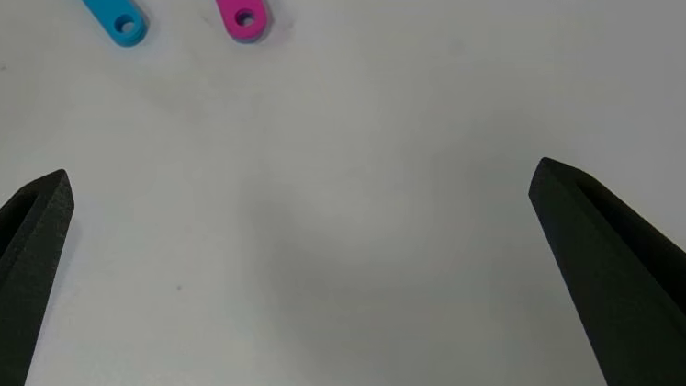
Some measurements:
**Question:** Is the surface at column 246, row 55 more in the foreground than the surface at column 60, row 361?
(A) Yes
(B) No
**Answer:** (B) No

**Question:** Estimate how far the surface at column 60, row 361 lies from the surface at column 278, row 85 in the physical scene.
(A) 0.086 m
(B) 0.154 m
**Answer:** (B) 0.154 m

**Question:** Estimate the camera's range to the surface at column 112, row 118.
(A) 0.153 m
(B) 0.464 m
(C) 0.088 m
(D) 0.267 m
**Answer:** (D) 0.267 m

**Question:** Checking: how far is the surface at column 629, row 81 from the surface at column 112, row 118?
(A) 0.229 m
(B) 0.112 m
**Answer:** (A) 0.229 m

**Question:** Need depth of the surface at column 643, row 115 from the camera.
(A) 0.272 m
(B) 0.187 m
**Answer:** (A) 0.272 m

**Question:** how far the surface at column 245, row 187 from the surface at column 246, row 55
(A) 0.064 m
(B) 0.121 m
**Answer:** (A) 0.064 m

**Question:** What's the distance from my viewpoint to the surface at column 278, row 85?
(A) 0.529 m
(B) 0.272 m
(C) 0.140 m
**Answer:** (B) 0.272 m

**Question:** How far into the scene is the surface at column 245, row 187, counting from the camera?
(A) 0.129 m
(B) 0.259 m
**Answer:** (B) 0.259 m

